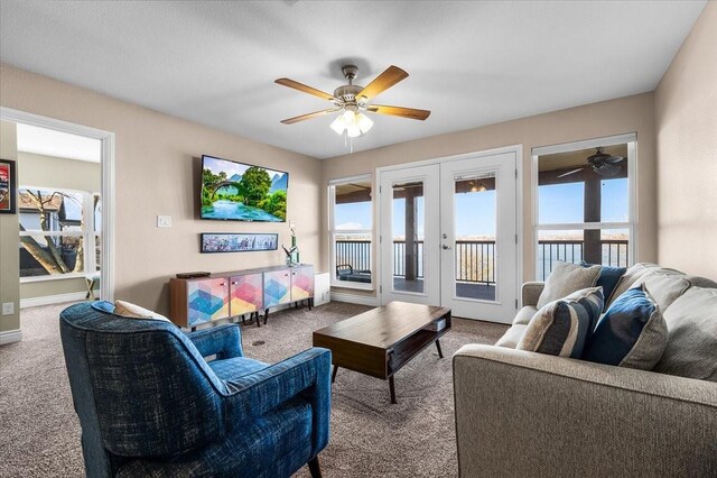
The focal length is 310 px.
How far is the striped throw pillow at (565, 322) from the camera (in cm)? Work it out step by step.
Opposite edges: (516, 348), (601, 287)
Actual span ≈ 34.3 cm
Span in pixels = √((601 - 516)² + (348 - 287)²) = 105 px
Distance = focal length · actual span / span in pixels = 310 · 34.3 / 105 = 101.3 cm
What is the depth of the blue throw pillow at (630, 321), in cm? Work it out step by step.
Opposite edges: (642, 283), (642, 370)
Actual span ≈ 26.3 cm
Span in pixels = 370 - 283 = 87 px
Distance = focal length · actual span / span in pixels = 310 · 26.3 / 87 = 93.7 cm
